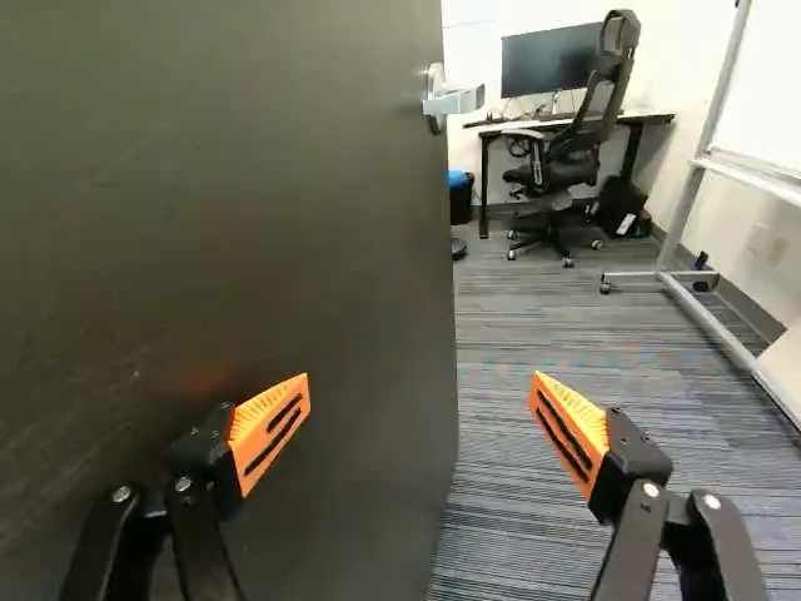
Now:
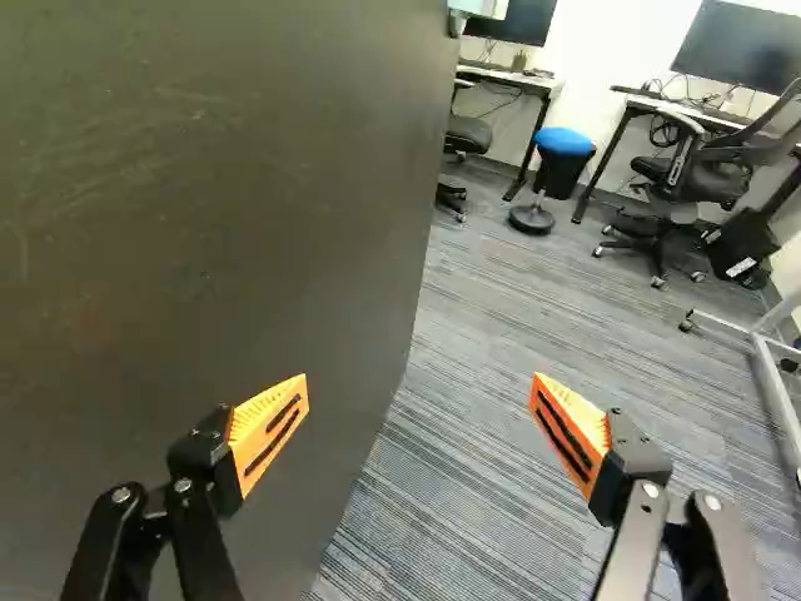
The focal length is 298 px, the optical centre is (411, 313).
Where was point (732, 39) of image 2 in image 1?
[536, 59]
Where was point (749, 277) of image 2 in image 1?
[636, 229]
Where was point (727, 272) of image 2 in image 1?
[618, 232]
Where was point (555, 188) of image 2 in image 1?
[456, 216]
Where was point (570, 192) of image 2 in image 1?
[469, 215]
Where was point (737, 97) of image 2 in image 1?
[561, 99]
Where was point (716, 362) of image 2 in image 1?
[642, 308]
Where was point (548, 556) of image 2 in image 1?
[581, 560]
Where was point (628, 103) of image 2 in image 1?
[480, 134]
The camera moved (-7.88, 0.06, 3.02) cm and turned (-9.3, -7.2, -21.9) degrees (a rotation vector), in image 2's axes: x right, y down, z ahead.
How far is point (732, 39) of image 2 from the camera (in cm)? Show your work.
Match in image 1: (536, 59)
Lens distortion: too large to triangulate
Estimated depth ≈ 153.2 cm
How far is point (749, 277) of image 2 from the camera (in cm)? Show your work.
Match in image 1: (636, 229)
Lens distortion: too large to triangulate
Estimated depth ≈ 182.9 cm
